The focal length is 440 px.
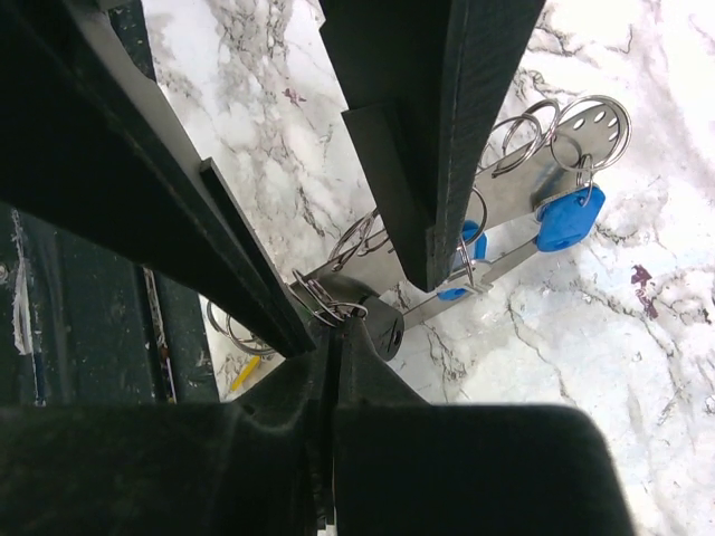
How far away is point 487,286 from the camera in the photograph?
0.20 m

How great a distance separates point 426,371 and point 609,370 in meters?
0.08

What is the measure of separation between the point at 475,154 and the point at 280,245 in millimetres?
165

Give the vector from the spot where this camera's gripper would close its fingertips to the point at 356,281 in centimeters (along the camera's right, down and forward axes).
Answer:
(0.4, -1.6, 0.5)

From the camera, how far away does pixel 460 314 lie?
8.17 inches

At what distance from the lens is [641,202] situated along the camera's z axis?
0.21 m

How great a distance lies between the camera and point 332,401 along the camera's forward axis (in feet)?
0.26

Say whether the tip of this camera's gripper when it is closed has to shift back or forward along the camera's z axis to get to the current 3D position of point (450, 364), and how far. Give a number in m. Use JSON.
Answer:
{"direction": "forward", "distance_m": 0.054}

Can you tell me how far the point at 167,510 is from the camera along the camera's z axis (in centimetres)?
2.8

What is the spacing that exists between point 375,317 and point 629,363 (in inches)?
4.76

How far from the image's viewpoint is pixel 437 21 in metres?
0.05

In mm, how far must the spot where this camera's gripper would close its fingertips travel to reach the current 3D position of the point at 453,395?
80

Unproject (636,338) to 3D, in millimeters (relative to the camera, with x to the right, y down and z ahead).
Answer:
(124, 31, 196)

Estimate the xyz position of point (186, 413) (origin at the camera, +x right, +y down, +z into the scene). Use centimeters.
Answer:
(-1.3, 1.1, 3.3)

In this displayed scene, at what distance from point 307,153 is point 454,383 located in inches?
5.50

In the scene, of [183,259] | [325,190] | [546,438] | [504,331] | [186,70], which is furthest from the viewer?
[186,70]

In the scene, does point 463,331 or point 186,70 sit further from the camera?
point 186,70

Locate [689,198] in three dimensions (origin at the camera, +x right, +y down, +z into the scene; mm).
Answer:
(156, -35, 206)

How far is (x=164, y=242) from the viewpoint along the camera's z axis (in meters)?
0.06

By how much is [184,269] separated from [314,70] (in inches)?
8.44

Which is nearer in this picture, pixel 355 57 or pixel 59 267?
pixel 355 57

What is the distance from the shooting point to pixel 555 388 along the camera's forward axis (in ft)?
0.64

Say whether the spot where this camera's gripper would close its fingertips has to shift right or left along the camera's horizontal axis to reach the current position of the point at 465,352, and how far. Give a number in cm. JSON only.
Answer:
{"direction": "right", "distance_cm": 5.4}

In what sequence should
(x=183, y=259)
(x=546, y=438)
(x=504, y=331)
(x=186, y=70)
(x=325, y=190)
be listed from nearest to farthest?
(x=546, y=438), (x=183, y=259), (x=504, y=331), (x=325, y=190), (x=186, y=70)

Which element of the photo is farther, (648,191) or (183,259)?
(648,191)

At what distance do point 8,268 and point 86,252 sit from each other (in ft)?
0.15

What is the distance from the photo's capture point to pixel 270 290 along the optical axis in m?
0.09
